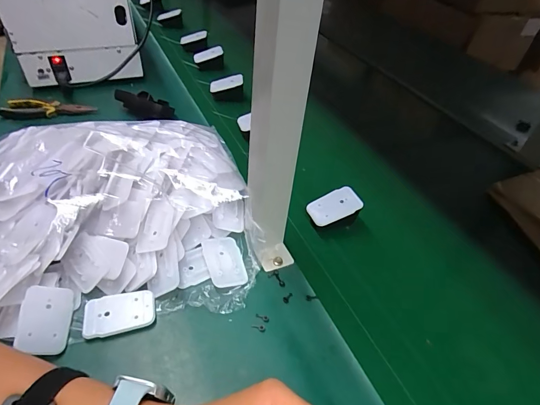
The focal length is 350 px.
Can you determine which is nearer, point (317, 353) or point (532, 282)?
point (317, 353)

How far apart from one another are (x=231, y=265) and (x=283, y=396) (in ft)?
0.628

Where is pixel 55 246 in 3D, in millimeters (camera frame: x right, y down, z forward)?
(-228, 47, 370)

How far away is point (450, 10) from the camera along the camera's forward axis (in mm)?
1296

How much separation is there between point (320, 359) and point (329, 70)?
120.3cm

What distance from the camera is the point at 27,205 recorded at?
0.395 meters

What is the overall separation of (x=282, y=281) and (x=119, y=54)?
582 millimetres

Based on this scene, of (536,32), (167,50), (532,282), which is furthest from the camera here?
(536,32)

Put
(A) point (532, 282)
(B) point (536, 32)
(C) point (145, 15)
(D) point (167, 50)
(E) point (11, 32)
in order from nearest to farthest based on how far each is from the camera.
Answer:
(A) point (532, 282), (E) point (11, 32), (D) point (167, 50), (C) point (145, 15), (B) point (536, 32)

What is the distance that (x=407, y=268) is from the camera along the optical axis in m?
0.445

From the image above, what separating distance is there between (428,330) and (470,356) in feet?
0.146

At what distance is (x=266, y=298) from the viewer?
0.391 metres

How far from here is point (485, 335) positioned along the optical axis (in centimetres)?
38.8

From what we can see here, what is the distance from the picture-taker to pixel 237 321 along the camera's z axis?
0.368m

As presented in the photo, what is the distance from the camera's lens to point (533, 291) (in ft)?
1.421

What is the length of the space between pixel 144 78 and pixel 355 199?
54.6 centimetres

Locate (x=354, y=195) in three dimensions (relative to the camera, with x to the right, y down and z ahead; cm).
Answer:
(11.5, -1.0, 47.8)

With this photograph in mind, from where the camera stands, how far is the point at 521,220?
499 mm

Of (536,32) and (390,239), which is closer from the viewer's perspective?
(390,239)

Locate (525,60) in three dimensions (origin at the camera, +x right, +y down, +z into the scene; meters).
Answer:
(1.094, -0.607, 1.517)

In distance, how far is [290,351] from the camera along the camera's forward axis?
348 mm

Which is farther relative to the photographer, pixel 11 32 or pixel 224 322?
pixel 11 32

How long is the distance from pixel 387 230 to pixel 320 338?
0.198 m
